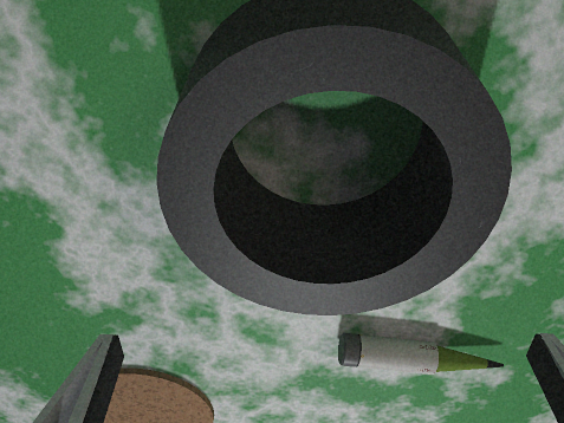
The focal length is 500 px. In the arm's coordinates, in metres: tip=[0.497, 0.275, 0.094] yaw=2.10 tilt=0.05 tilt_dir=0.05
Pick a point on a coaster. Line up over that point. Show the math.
Coaster: at (155, 412)
Going straight down, the gripper lands at: (315, 116)
Error right in the picture ≈ -0.095 m
Error up in the picture ≈ -0.210 m
Picture right, in the arm's axes = (cos(yaw), sin(yaw)) = (cos(2.10), sin(2.10)) = (-0.505, 0.863)
Picture up, in the arm's axes = (-sin(yaw), cos(yaw)) = (-0.863, -0.505)
Move = error right * picture right + error up * picture up = -0.095 * (-0.505, 0.863) + (-0.210) * (-0.863, -0.505) = (0.229, 0.024) m
Target = tip + move = (0.497, 0.275) + (0.229, 0.024) = (0.726, 0.299) m
Distance to move = sqrt(0.229^2 + 0.024^2) = 0.230 m
Lined up before moving (within 0.02 m)? 0.230 >= 0.02, so no
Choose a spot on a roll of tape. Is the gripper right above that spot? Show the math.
Roll of tape: at (367, 230)
Going straight down, the gripper lands at: (315, 116)
Error right in the picture ≈ 0.021 m
Error up in the picture ≈ -0.039 m
Picture right, in the arm's axes = (cos(yaw), sin(yaw)) = (cos(2.10), sin(2.10)) = (-0.505, 0.863)
Picture up, in the arm's axes = (-sin(yaw), cos(yaw)) = (-0.863, -0.505)
Move = error right * picture right + error up * picture up = 0.021 * (-0.505, 0.863) + (-0.039) * (-0.863, -0.505) = (0.023, 0.038) m
Target = tip + move = (0.497, 0.275) + (0.023, 0.038) = (0.520, 0.313) m
Distance to move = sqrt(0.023^2 + 0.038^2) = 0.044 m
Lined up (within 0.02 m)? 0.044 >= 0.02, so no
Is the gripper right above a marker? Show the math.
Marker: at (404, 355)
Going straight down, the gripper lands at: (315, 116)
Error right in the picture ≈ 0.052 m
Error up in the picture ≈ -0.133 m
Picture right, in the arm's axes = (cos(yaw), sin(yaw)) = (cos(2.10), sin(2.10)) = (-0.505, 0.863)
Picture up, in the arm's axes = (-sin(yaw), cos(yaw)) = (-0.863, -0.505)
Move = error right * picture right + error up * picture up = 0.052 * (-0.505, 0.863) + (-0.133) * (-0.863, -0.505) = (0.089, 0.112) m
Target = tip + move = (0.497, 0.275) + (0.089, 0.112) = (0.586, 0.387) m
Distance to move = sqrt(0.089^2 + 0.112^2) = 0.143 m
Lined up (within 0.02 m)? 0.143 >= 0.02, so no
